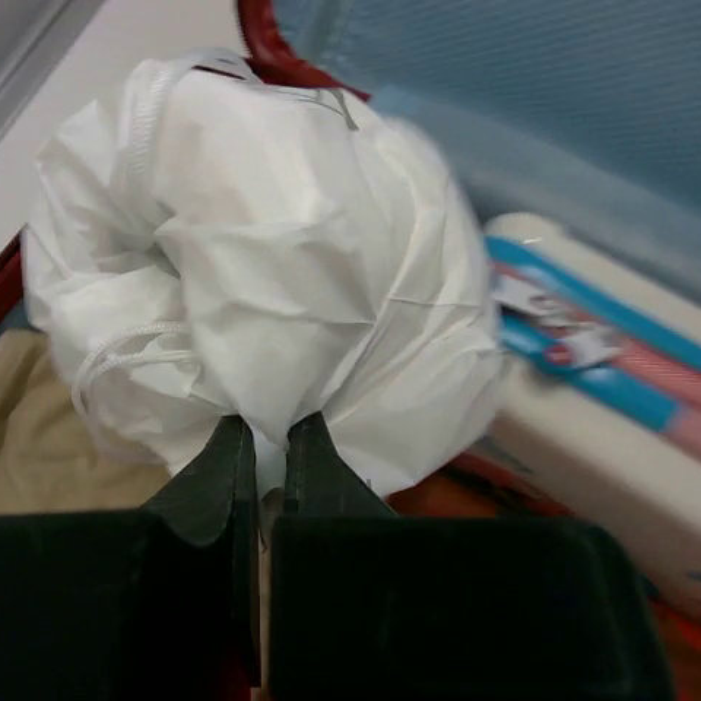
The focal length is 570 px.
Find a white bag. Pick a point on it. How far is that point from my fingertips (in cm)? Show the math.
Where the fingertips would meet: at (287, 422), depth ≈ 14.9 cm
White bag: at (279, 263), depth ≈ 11.6 cm
Forward = object depth − fingertip depth = 11.6 − 14.9 = -3.3 cm
Right of the fingertips ≈ 0.0 cm
Down from the fingertips ≈ -3.6 cm
Straight-line distance = √(forward² + right² + down²) = √((-3.3)² + 0.0² + (-3.6)²) = 4.9 cm
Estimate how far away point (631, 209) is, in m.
0.228
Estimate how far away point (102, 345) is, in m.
0.133
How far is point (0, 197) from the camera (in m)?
0.388
